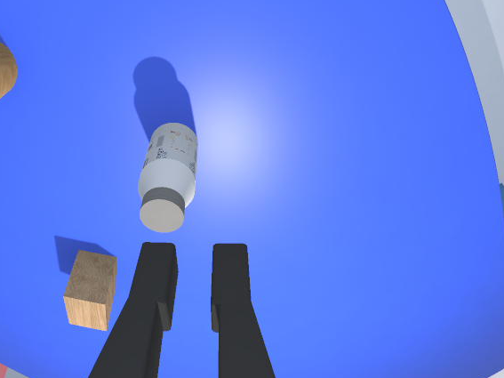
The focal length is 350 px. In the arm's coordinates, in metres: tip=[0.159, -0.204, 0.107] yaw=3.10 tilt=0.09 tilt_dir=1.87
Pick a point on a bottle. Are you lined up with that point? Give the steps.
Bottle: at (168, 177)
Where the gripper would land: (205, 72)
Error right in the image ≈ -0.025 m
Error up in the image ≈ -0.048 m
Image right, in the arm's axes = (cos(yaw), sin(yaw)) = (cos(3.10), sin(3.10)) = (-0.999, 0.042)
Image up, in the arm's axes = (-sin(yaw), cos(yaw)) = (-0.042, -0.999)
Move = error right × image right + error up × image up = -0.025 × (-0.999, 0.042) + (-0.048) × (-0.042, -0.999) = (0.027, 0.047) m
Target = tip + move = (0.159, -0.204) + (0.027, 0.047) = (0.186, -0.157) m
Length of the move = √(0.027² + 0.047²) = 0.054 m
Lined up (within 0.02 m)? 0.054 ≥ 0.02, so no
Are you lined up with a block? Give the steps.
Block: at (91, 290)
Where the gripper would land: (205, 72)
Error right in the image ≈ -0.129 m
Error up in the image ≈ -0.211 m
Image right, in the arm's axes = (cos(yaw), sin(yaw)) = (cos(3.10), sin(3.10)) = (-0.999, 0.042)
Image up, in the arm's axes = (-sin(yaw), cos(yaw)) = (-0.042, -0.999)
Move = error right × image right + error up × image up = -0.129 × (-0.999, 0.042) + (-0.211) × (-0.042, -0.999) = (0.138, 0.205) m
Target = tip + move = (0.159, -0.204) + (0.138, 0.205) = (0.297, 0.001) m
Length of the move = √(0.138² + 0.205²) = 0.247 m
Lined up (within 0.02 m)? 0.247 ≥ 0.02, so no
